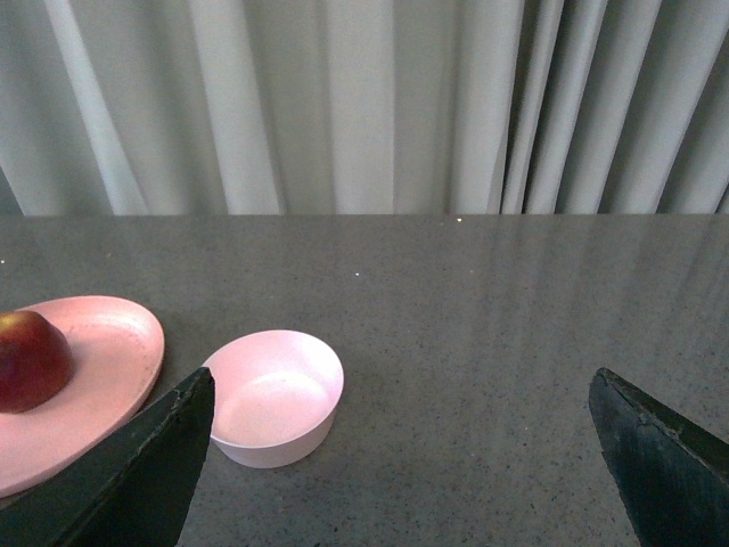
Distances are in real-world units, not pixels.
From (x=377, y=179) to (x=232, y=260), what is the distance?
0.806 feet

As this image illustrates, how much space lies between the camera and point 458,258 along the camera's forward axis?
0.613 meters

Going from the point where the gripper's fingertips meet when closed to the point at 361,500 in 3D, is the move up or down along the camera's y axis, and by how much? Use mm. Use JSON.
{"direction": "down", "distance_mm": 137}

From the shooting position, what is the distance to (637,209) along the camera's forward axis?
703mm

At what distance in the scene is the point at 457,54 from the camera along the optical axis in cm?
59.7

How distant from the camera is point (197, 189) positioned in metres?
0.738

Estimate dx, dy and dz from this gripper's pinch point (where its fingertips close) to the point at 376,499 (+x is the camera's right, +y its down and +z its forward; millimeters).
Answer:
(0, 137, 226)

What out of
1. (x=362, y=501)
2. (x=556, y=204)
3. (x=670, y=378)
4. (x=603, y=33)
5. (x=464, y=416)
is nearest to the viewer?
(x=362, y=501)

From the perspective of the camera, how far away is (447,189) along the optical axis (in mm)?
714

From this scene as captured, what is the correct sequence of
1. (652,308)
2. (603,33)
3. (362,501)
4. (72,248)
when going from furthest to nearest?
(72,248)
(603,33)
(652,308)
(362,501)

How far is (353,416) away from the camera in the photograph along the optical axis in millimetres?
389

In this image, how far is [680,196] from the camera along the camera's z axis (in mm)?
702

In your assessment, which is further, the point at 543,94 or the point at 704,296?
the point at 543,94

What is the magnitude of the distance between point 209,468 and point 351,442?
0.112 metres

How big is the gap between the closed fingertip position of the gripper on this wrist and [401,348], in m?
0.365

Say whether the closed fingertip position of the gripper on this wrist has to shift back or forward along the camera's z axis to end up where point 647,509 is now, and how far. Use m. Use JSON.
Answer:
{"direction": "back", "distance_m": 0.018}

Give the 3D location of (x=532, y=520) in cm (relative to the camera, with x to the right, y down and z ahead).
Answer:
(11.6, 16.7, 31.2)

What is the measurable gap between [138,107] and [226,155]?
5.22 inches

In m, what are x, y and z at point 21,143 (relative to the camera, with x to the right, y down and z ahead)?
(-0.518, -0.205, 0.677)

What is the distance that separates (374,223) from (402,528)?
18.60 inches

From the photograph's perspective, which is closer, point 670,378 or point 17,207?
point 670,378

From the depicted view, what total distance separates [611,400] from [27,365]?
0.438 meters

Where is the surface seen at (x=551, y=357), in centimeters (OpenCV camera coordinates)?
(18.6, 7.8, 44.9)

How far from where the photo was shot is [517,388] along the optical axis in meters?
0.414

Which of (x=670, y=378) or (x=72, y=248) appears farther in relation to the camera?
(x=72, y=248)

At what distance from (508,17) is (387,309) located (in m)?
0.381

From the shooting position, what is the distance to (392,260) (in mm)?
610
